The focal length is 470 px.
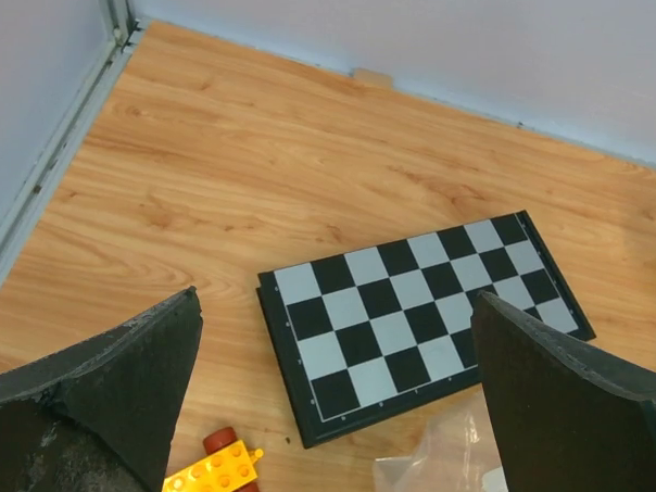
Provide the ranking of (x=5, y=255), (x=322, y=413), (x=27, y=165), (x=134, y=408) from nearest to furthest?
(x=134, y=408), (x=322, y=413), (x=5, y=255), (x=27, y=165)

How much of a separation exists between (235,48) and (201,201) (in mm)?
240

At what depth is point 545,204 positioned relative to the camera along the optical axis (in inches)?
23.39

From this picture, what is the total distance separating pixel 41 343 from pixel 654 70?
28.91 inches

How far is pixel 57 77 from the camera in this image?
1.688 feet

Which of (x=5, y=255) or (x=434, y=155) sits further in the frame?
(x=434, y=155)

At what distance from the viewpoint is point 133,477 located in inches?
3.99

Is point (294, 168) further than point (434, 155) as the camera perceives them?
No

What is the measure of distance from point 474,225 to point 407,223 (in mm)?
74

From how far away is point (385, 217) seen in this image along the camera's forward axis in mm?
539

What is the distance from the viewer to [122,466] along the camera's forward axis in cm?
9.6

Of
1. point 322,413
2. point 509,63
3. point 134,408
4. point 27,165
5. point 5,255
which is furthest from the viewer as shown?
point 509,63

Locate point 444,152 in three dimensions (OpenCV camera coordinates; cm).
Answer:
(15.1, -12.1, 60.2)

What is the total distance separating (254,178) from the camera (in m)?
0.530

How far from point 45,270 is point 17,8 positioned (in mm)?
241

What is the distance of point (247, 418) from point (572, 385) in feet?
1.218

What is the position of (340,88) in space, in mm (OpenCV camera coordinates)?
(17, -208, 618)

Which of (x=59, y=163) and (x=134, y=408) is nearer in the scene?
(x=134, y=408)

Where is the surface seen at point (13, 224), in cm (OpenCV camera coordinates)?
(-30.4, -2.1, 45.8)

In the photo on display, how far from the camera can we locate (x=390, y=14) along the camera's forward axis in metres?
0.565

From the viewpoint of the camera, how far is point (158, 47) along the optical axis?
0.591 metres

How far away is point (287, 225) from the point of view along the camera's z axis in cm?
51.0

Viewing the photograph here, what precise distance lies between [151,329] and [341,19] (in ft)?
1.841
